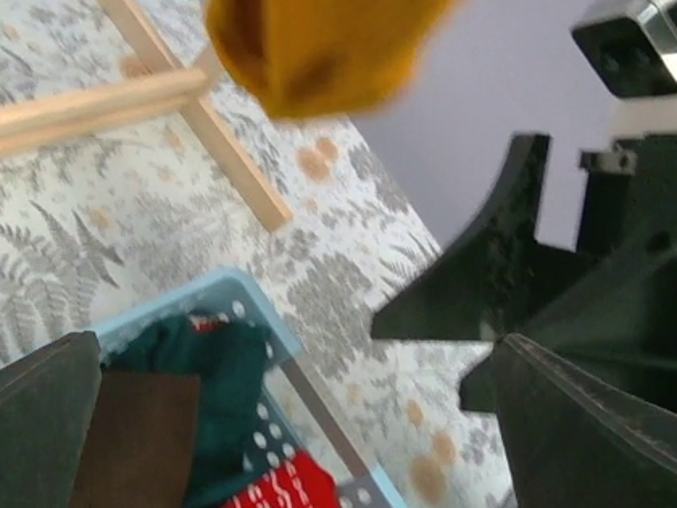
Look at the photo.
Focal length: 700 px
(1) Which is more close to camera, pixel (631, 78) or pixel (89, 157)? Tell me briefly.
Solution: Pixel (631, 78), by the look of it.
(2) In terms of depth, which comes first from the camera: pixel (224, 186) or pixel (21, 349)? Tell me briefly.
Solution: Pixel (21, 349) is the nearer one.
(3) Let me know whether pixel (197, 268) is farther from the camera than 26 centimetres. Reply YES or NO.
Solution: YES
